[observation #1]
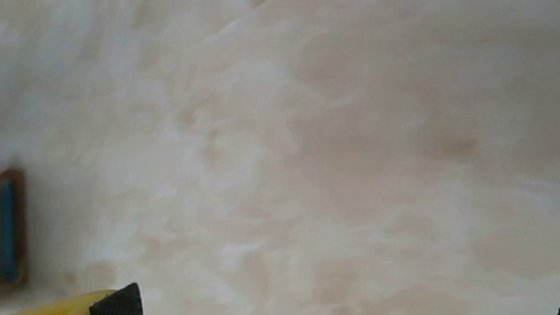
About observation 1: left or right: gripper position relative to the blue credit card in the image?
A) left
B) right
B
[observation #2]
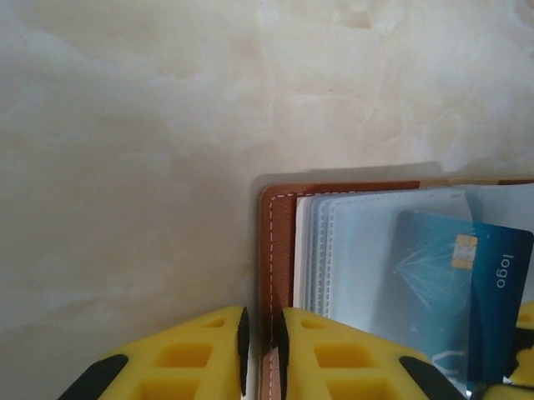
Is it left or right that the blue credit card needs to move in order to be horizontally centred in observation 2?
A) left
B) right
A
